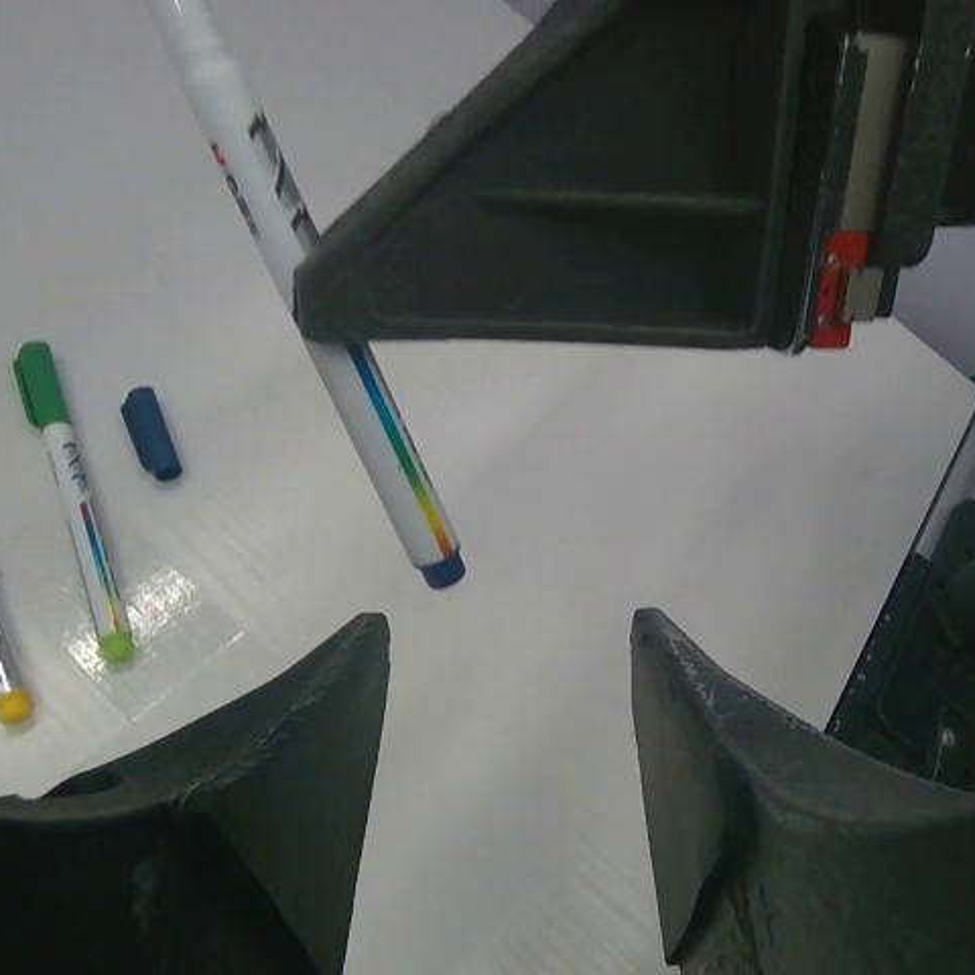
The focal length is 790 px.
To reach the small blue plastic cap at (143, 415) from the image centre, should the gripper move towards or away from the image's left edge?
towards
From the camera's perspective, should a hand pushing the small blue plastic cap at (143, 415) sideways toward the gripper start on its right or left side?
left
